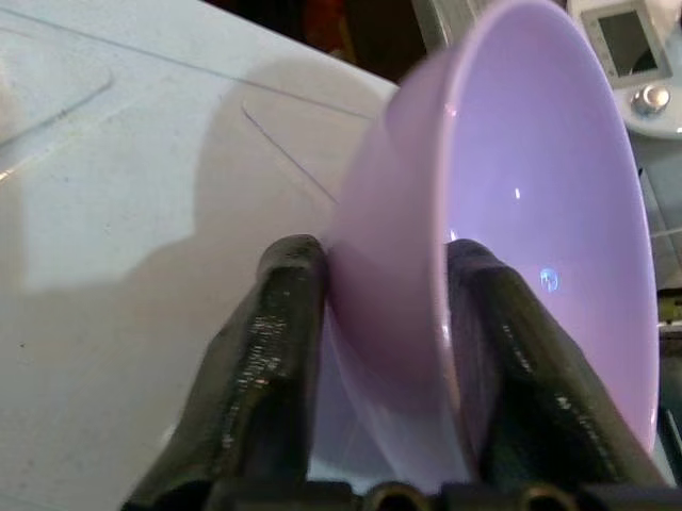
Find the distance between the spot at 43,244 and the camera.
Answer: 0.09 m
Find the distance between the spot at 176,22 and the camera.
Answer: 0.13 m
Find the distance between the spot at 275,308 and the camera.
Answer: 0.07 m
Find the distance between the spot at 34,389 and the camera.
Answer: 0.08 m
